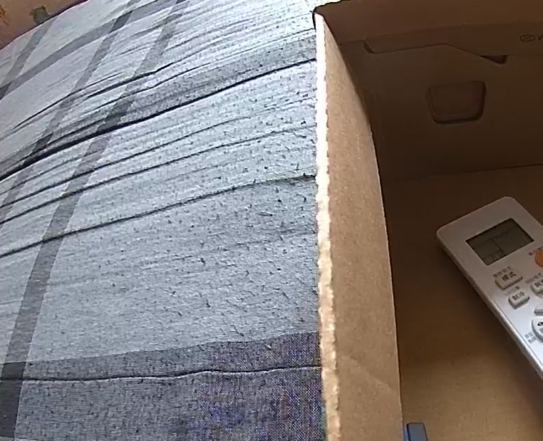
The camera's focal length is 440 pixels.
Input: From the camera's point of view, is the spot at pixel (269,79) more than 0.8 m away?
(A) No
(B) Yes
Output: (A)
